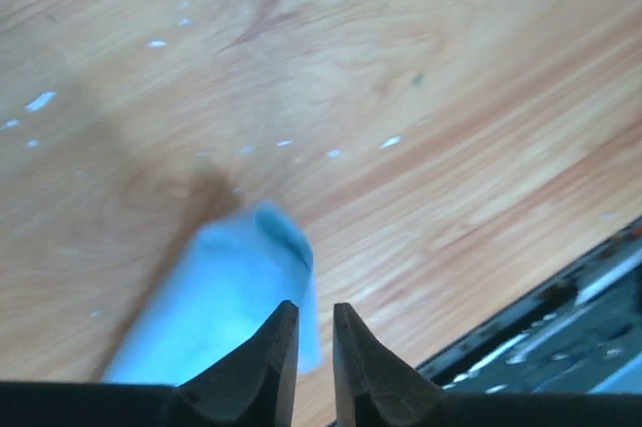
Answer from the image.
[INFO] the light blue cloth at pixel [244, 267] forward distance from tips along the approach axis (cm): 3.2
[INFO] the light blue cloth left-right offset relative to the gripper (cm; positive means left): 2.8
